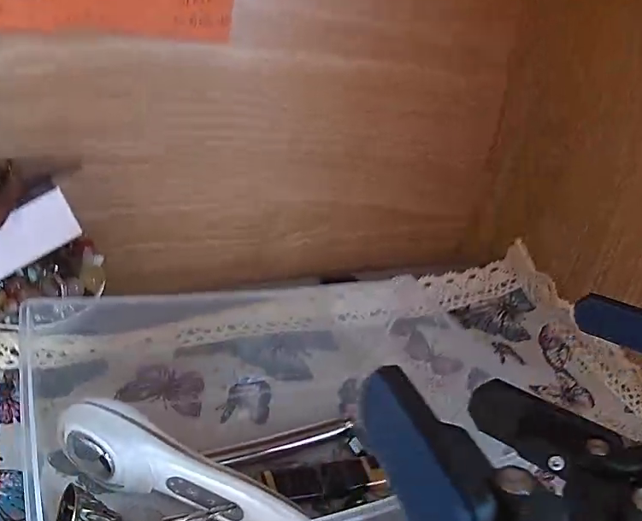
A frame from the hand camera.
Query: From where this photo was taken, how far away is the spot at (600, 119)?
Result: About 427 millimeters
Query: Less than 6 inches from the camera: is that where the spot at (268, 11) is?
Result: No
